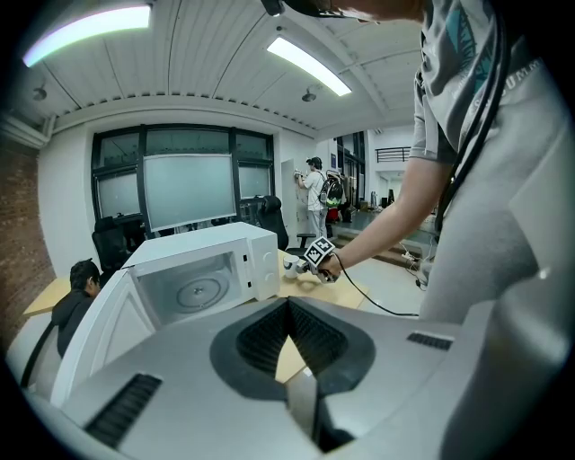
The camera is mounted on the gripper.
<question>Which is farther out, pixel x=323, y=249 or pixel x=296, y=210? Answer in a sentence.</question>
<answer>Comparing how far pixel x=323, y=249 and pixel x=296, y=210 are from the camera, the farther is pixel x=296, y=210.</answer>
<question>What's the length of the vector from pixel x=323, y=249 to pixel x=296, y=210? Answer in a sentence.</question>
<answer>Between pixel x=323, y=249 and pixel x=296, y=210, the distance is 2.470m.</answer>
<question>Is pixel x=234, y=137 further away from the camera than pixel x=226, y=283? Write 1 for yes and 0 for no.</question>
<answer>1</answer>
